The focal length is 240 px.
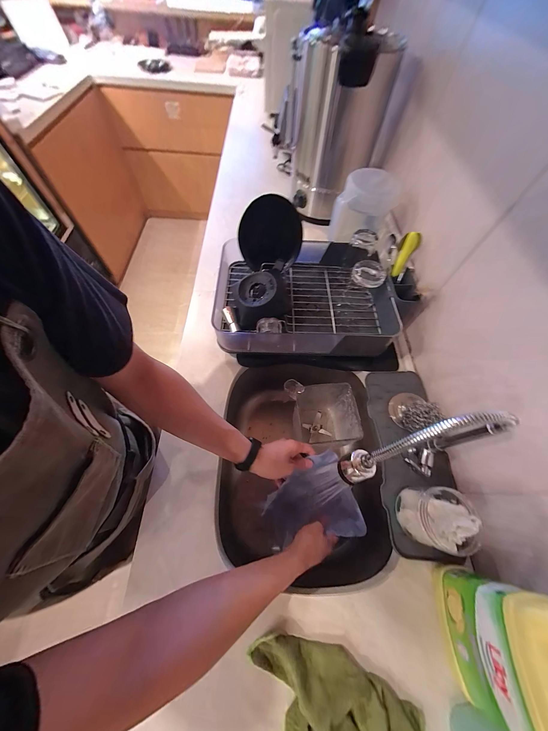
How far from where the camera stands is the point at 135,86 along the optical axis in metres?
1.580

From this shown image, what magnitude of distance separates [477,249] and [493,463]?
0.385m

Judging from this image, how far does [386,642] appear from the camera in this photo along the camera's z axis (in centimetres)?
37.9

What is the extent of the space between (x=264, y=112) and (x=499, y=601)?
1904 millimetres

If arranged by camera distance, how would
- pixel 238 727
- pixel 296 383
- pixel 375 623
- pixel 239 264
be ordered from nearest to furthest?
pixel 238 727 → pixel 375 623 → pixel 296 383 → pixel 239 264

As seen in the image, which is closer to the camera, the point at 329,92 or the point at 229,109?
the point at 329,92

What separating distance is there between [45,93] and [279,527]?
233.3 cm

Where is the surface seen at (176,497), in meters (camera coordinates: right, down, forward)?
(-0.186, 0.251, 0.455)

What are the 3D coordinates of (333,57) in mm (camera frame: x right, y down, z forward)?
(139, -719, 559)

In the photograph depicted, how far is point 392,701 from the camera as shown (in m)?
0.340

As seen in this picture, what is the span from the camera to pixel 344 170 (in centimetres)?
110.5

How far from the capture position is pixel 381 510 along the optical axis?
562 millimetres

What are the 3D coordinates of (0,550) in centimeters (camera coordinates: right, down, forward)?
(-20.0, 13.5, 17.5)

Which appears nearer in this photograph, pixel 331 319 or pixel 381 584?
pixel 381 584

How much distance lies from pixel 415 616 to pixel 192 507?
41.4 cm

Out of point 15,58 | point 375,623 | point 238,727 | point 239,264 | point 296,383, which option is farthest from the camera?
point 15,58

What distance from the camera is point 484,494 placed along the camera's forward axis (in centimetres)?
40.7

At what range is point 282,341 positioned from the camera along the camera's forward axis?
22.54 inches

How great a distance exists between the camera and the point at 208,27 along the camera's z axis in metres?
1.441

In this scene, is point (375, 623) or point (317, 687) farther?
point (375, 623)

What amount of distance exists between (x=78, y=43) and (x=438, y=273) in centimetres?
270.3

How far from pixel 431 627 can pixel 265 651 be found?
26.5 cm

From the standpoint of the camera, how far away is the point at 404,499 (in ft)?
1.482
